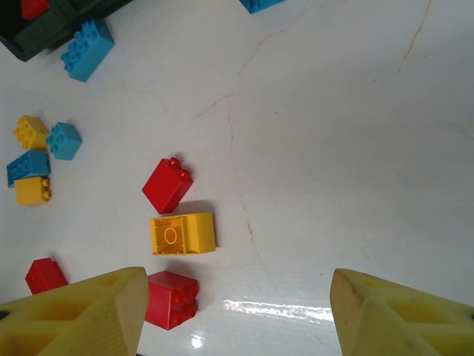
[request] If a depth image from this camera shows near things brighter, would the yellow lego at <188, 233> appear brighter than the yellow brick at <30, 133>?
[reply] Yes
[request] Would it be wrong to deny that the yellow lego at <188, 233> is to the right of the yellow brick at <30, 133>, from the camera's perspective?
[reply] Yes
[request] Comparing closeness to the camera, which of these claims is a mistake: the yellow brick at <30, 133> is nearer or the yellow lego at <188, 233> is nearer?
[reply] The yellow brick is nearer
[request] In the camera's view, which way would the yellow brick at <30, 133> need to slide to line up with the yellow lego at <188, 233>: right or left?
[reply] Right
